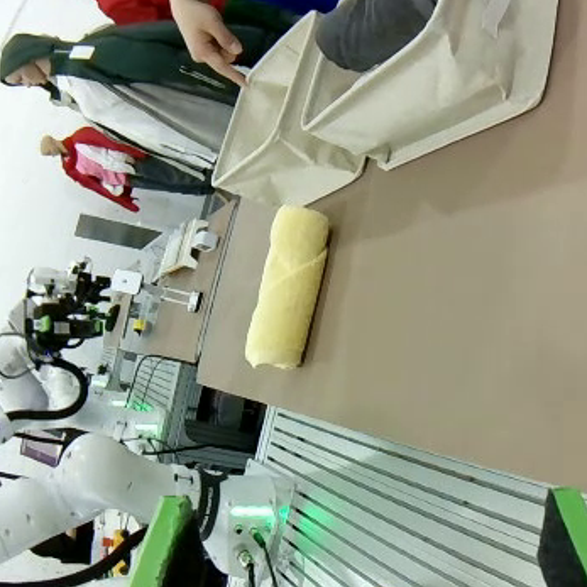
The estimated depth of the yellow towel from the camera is 779 millimeters.
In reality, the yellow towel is 76 millimeters wide.
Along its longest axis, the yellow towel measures 212 millimeters.
